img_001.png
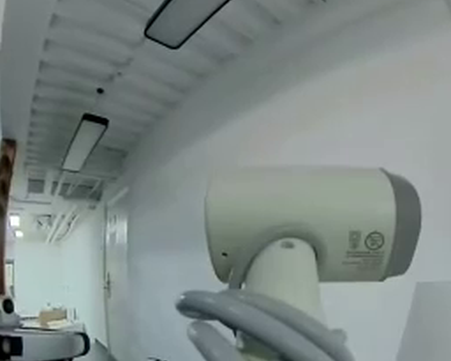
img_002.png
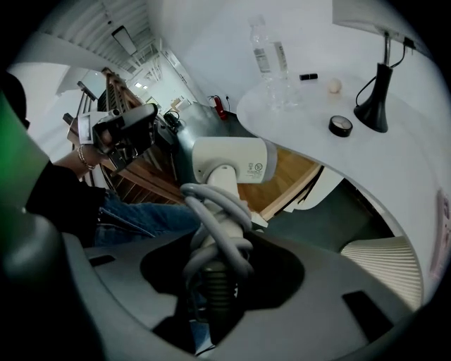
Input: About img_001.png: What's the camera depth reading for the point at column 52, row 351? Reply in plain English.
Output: Seen from the camera, the point at column 52, row 351 lies at a depth of 0.21 metres.
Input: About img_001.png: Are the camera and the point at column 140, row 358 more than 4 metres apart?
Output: no
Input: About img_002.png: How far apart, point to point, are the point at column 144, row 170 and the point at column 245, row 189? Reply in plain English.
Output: The distance of the point at column 144, row 170 from the point at column 245, row 189 is about 0.75 metres.
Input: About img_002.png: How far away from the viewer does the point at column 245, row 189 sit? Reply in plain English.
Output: From the lens, the point at column 245, row 189 is about 0.45 metres away.
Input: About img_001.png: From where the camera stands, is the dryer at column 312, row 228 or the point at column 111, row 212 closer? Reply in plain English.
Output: Comparing the dryer at column 312, row 228 and the point at column 111, row 212, the smaller distance from the camera belongs to the dryer at column 312, row 228.
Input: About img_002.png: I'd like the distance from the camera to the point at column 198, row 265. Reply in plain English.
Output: The z-distance from the camera to the point at column 198, row 265 is 0.06 metres.
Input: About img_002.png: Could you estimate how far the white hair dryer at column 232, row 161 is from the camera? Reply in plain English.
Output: The white hair dryer at column 232, row 161 appears at a camera distance of 0.12 metres.
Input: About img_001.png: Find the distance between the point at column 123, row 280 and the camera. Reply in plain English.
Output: The photo places the point at column 123, row 280 at a depth of 2.66 metres.
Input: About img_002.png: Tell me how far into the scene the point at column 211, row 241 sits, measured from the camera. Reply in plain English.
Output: Measured from the camera, the point at column 211, row 241 is 0.08 metres away.
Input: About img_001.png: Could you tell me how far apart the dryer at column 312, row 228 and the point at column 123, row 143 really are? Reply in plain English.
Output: The point at column 123, row 143 lies at a distance from the dryer at column 312, row 228 of about 3.08 metres.
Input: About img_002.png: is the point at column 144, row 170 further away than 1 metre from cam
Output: no
